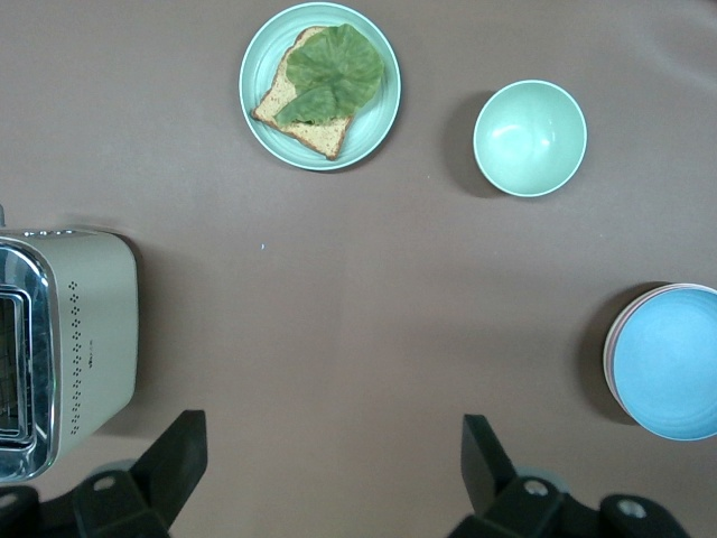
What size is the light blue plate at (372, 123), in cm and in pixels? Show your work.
Actual span ≈ 19.9 cm
Edge pixels: (262, 144), (378, 28)
Span in the image = √((378 − 262)² + (144 − 28)²) = 164 px
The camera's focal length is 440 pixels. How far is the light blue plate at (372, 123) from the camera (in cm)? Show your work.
Distance from the camera = focal length × actual span ÷ span in the image = 440 × 19.9 ÷ 164 = 53.4 cm
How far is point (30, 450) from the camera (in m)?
0.438
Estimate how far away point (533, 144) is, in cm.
55.0
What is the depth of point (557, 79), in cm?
55.2
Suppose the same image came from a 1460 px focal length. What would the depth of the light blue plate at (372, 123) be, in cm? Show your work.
Distance from the camera = focal length × actual span ÷ span in the image = 1460 × 19.9 ÷ 164 = 177.2 cm
